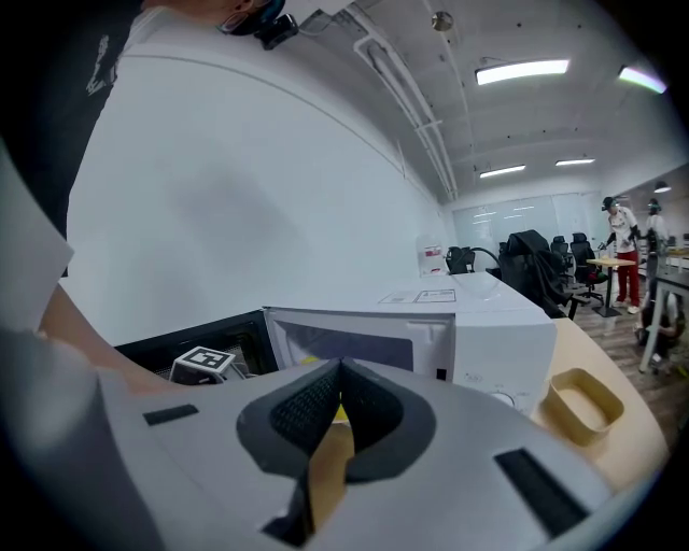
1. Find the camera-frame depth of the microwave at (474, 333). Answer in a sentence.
The distance between the lens and the microwave at (474, 333) is 9.1 centimetres.
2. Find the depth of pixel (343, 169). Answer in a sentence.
The distance between the lens and pixel (343, 169) is 87.2 centimetres.
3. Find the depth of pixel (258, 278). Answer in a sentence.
The distance between the lens and pixel (258, 278) is 49.6 centimetres.
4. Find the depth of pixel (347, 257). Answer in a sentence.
The distance between the lens and pixel (347, 257) is 83.2 centimetres.
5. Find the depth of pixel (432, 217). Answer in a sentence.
The distance between the lens and pixel (432, 217) is 262.6 centimetres.
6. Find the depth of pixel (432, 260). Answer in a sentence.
The distance between the lens and pixel (432, 260) is 162.4 centimetres.
